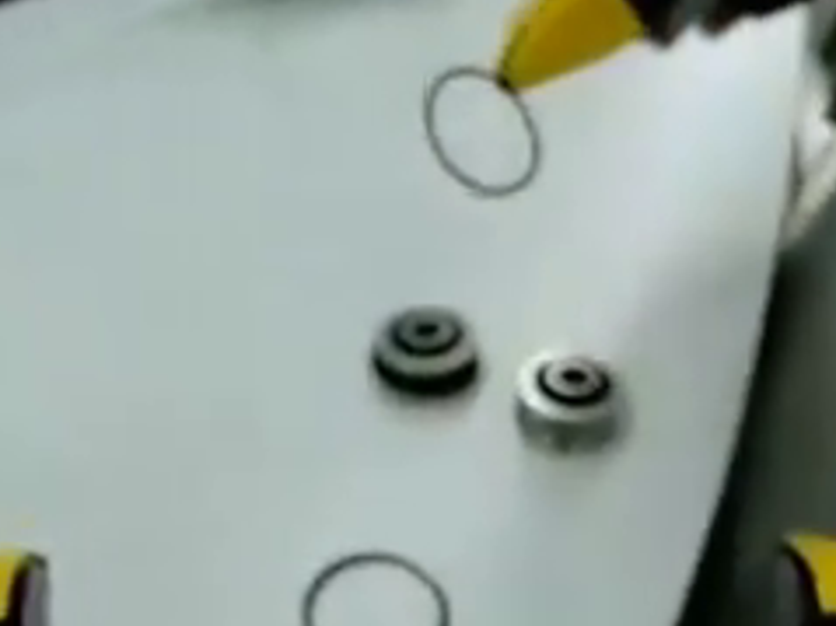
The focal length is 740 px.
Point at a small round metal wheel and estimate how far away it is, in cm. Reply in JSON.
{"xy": [421, 351], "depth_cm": 28.7}
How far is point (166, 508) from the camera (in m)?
0.24
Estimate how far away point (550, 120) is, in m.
0.54
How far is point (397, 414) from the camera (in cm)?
28.3
